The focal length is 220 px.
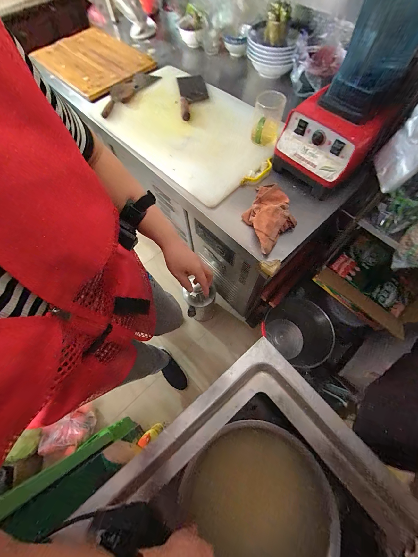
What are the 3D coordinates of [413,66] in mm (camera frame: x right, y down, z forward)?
(430, -447, 466)

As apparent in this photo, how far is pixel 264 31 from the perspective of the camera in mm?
780

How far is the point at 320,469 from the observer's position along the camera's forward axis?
0.428 metres

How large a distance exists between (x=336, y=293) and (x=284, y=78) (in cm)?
81.0

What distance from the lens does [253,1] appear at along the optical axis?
77.5 centimetres

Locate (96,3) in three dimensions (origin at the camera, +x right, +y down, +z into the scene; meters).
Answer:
(-0.638, -1.552, 1.249)

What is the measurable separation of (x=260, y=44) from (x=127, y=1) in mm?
608

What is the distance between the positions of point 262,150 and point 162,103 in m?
0.376

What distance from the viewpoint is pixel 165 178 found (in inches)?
26.36

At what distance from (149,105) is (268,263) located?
665 mm

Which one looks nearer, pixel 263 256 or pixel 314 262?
pixel 263 256

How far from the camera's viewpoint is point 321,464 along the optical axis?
430mm

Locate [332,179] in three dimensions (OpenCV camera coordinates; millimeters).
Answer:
(305, -244, 547)

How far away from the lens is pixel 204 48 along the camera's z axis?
0.930 m

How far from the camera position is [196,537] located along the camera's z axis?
348 millimetres

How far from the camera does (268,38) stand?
30.76 inches

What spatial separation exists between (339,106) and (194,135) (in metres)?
0.400

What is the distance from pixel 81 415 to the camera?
1018 millimetres

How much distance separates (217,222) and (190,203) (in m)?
0.107

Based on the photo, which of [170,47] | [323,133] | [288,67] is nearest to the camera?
[323,133]

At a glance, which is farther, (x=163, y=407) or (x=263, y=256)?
(x=163, y=407)

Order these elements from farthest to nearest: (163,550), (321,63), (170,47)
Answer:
(170,47) > (321,63) > (163,550)

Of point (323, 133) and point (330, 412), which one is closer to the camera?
point (330, 412)
